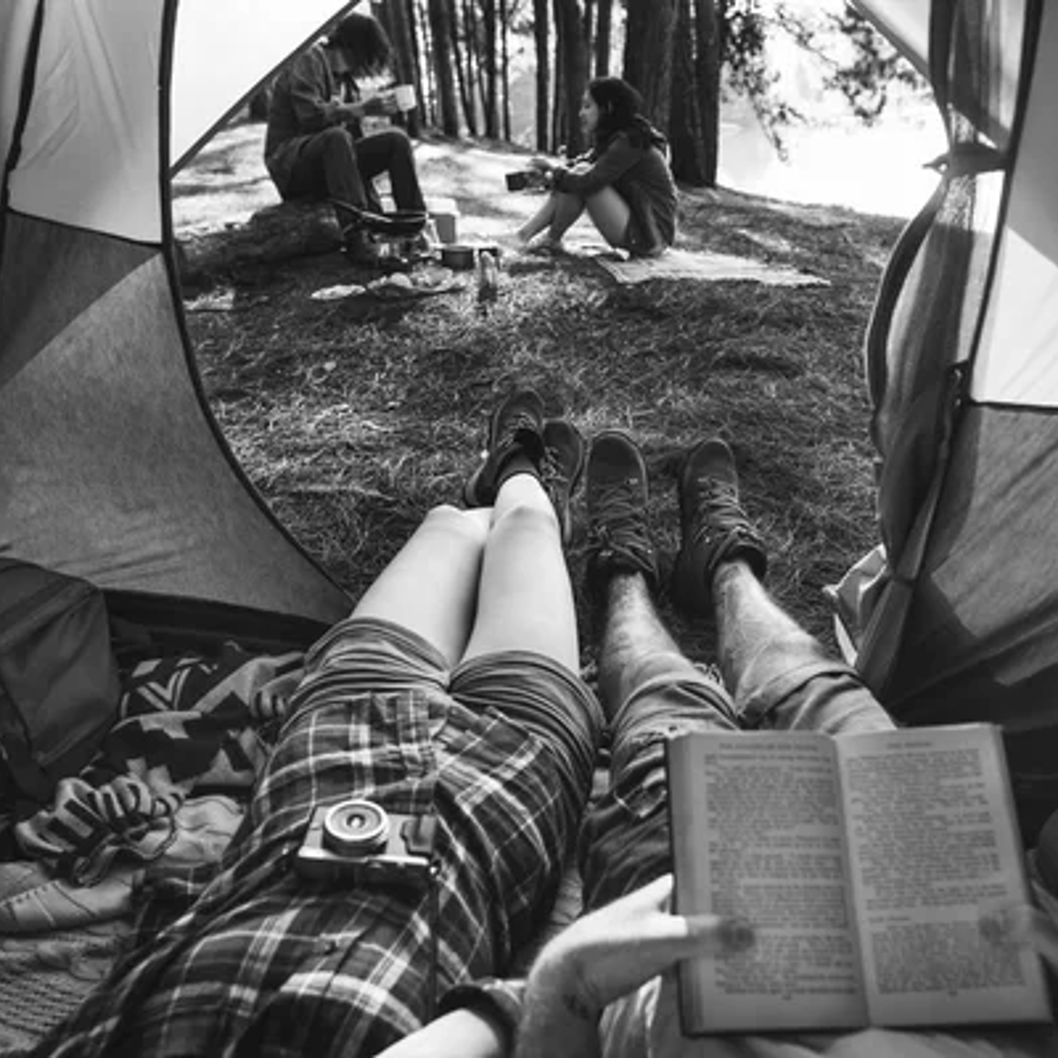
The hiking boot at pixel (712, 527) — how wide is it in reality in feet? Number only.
0.4
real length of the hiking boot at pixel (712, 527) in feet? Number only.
0.9
